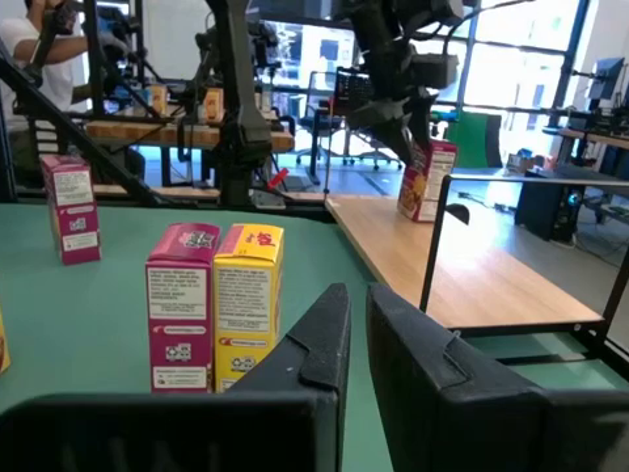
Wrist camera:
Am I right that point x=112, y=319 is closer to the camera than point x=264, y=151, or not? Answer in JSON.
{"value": true}
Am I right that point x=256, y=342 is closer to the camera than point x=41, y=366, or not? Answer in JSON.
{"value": true}
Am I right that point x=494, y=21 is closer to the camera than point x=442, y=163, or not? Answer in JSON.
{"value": false}
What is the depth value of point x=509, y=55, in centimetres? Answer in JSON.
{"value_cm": 362.4}
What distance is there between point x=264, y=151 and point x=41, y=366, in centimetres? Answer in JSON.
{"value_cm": 44.0}
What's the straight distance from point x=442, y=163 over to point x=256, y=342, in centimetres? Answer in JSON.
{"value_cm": 45.1}
